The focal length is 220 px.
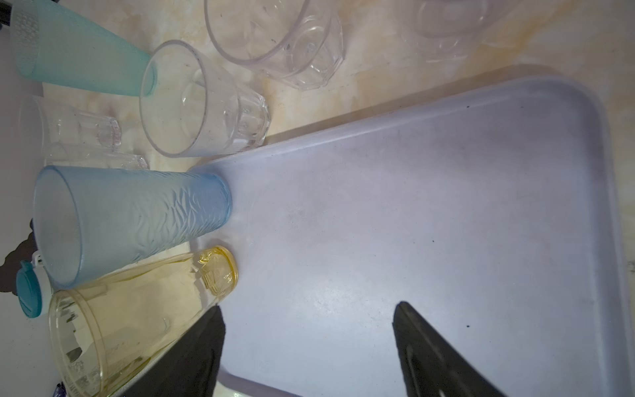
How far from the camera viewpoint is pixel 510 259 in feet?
0.523

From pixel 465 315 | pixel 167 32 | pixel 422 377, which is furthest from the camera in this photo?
pixel 167 32

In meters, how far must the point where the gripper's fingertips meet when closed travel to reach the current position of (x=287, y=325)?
0.182

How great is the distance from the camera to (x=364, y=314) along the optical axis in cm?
20.9

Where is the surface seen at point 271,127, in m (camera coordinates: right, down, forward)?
(-0.040, -0.063, 0.242)

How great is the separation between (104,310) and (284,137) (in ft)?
0.634

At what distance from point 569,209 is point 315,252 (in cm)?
18.8

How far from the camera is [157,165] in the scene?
0.334 metres

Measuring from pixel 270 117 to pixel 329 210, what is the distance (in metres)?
0.113

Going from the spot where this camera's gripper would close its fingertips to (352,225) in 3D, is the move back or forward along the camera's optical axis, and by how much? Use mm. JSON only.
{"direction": "forward", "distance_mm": 113}

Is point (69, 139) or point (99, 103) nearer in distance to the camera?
point (69, 139)

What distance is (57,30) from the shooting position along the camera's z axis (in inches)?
8.63

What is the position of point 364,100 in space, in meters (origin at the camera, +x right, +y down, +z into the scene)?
(0.050, -0.073, 0.198)

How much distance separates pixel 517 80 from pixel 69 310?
356mm

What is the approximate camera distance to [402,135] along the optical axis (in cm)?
18.4

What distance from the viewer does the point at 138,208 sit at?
0.174 m

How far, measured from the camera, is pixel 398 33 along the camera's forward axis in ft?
0.597

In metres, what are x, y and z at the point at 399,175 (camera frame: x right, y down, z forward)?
(0.076, -0.010, 0.187)

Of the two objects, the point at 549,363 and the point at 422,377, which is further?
the point at 549,363

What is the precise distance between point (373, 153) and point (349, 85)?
63mm

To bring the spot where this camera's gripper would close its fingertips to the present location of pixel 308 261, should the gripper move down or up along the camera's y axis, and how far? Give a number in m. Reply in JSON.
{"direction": "down", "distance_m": 0.020}

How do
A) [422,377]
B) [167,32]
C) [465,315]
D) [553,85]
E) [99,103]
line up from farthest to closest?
[99,103], [167,32], [465,315], [553,85], [422,377]

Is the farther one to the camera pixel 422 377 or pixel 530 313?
pixel 530 313

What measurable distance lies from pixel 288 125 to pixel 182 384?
204 millimetres

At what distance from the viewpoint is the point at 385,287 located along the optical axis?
0.653ft

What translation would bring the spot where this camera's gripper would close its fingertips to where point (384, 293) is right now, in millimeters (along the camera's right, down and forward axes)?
(70, 37, 105)

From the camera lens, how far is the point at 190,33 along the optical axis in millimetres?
284
